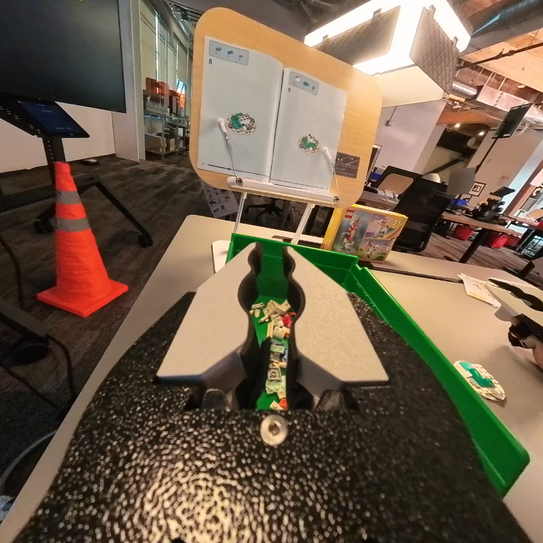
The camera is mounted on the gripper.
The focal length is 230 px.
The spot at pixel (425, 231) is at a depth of 2.28 m.
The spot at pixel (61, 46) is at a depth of 1.06 m.
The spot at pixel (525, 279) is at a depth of 3.57 m.
